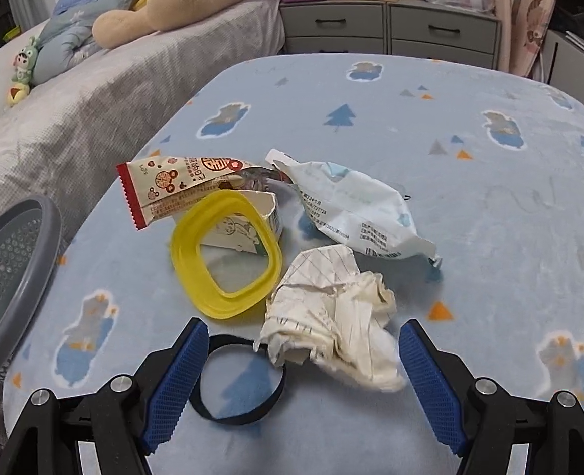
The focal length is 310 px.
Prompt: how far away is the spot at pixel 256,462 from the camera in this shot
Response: Approximately 13 centimetres

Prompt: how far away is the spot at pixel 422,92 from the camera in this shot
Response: Approximately 36 centimetres

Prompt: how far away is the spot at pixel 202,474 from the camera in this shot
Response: Approximately 13 centimetres

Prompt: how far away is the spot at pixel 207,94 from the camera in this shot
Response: Approximately 44 centimetres

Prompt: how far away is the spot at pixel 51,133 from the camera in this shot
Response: Approximately 44 centimetres

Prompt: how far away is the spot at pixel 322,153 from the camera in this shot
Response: Approximately 29 centimetres

